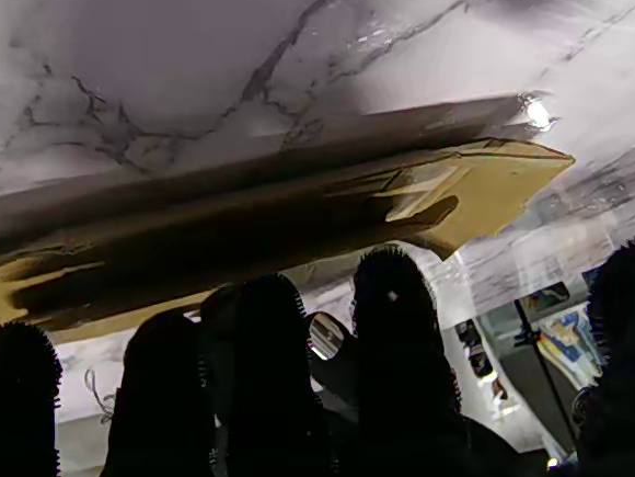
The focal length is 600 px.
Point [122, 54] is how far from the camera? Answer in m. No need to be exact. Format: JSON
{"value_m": 0.10}
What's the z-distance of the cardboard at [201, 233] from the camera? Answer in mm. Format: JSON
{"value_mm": 178}
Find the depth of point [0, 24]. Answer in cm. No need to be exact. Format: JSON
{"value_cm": 9}
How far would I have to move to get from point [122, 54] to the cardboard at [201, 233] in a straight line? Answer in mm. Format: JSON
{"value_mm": 81}
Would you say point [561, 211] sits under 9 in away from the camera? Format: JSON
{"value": false}
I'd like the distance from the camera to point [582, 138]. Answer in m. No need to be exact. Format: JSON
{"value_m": 0.26}
